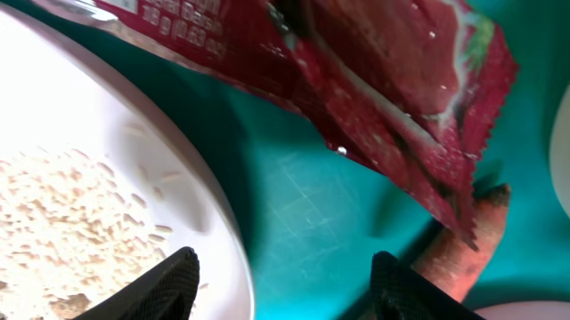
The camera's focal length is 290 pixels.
Prompt: Dragging both straight at the camera, does the carrot at pixel column 450, row 265 reach it before the red wrapper at pixel column 393, row 69?
Response: no

Prompt: If the camera pans steadily, which direction, left or right, keeps the red wrapper at pixel column 393, row 69 in view the longest?
Response: right

Prompt: Picture a shutter sliding down over the image from the top. Which gets covered first: the carrot at pixel column 450, row 265 or the red wrapper at pixel column 393, row 69?
Response: the red wrapper

